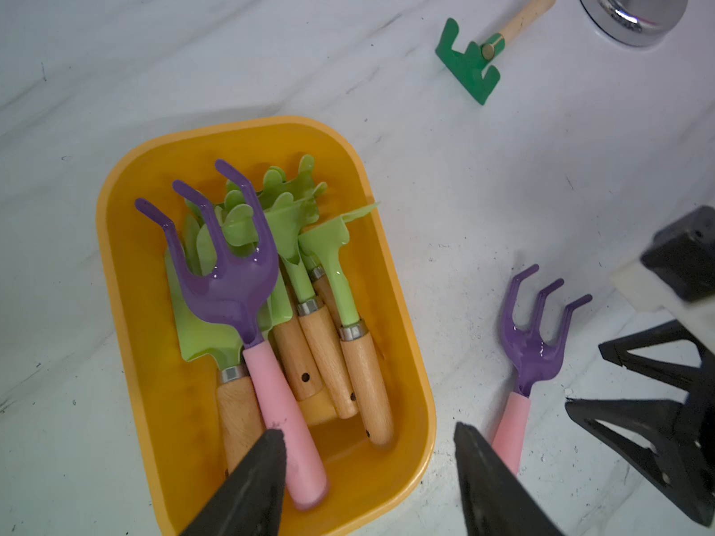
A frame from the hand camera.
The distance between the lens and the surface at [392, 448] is 8.4in.
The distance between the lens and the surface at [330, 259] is 7.9in.
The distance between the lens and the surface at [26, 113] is 9.0in.
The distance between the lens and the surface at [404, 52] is 11.7in.
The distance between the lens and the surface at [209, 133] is 7.6in.
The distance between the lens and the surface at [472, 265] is 11.1in.
